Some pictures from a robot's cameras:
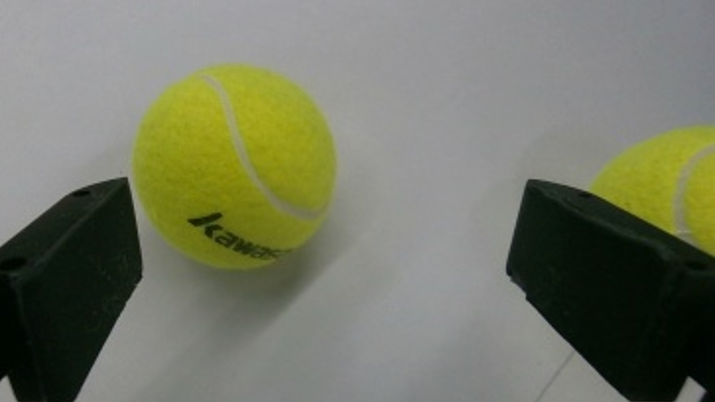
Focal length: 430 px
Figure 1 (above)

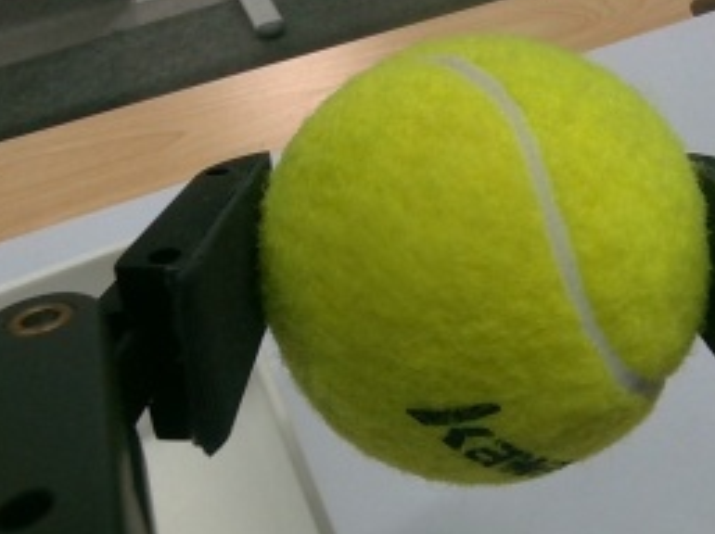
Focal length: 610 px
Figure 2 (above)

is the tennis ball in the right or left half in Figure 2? Right.
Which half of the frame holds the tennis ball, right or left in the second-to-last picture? Left.
